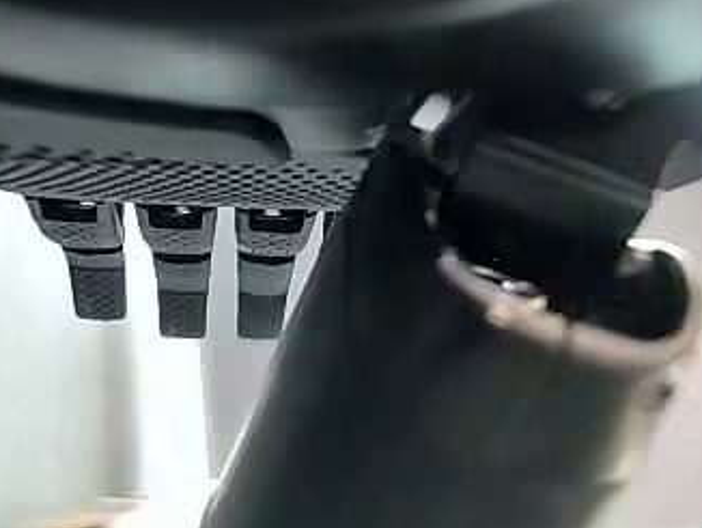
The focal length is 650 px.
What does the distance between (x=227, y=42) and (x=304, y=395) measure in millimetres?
40

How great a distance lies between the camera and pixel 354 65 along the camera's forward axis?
0.07 metres

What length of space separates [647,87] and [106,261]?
0.13 meters

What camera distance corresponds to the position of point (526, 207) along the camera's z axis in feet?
0.24

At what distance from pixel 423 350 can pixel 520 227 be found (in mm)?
18

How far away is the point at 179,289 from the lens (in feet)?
0.59

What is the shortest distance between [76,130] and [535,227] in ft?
0.17

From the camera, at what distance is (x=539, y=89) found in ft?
0.23

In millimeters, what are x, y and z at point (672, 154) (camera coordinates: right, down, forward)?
(35, -12, 81)

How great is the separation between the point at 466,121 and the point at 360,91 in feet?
0.04

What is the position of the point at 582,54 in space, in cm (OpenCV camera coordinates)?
(2.2, -2.0, 7.0)

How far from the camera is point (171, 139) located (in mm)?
76

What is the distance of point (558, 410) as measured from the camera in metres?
0.06

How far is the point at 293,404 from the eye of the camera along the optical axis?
0.08m

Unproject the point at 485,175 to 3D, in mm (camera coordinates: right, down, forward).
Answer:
(14, -9, 73)

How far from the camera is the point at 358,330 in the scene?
0.07m

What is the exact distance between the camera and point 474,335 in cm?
6.5
